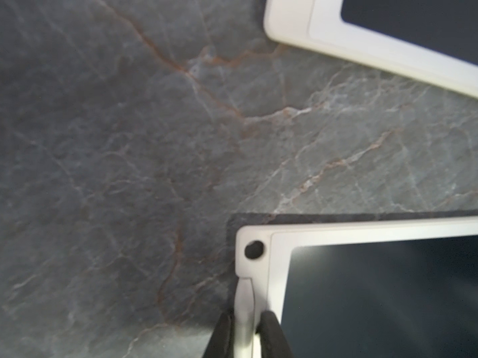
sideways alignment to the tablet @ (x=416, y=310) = Right 8 cm.
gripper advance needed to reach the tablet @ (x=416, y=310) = 1 cm.
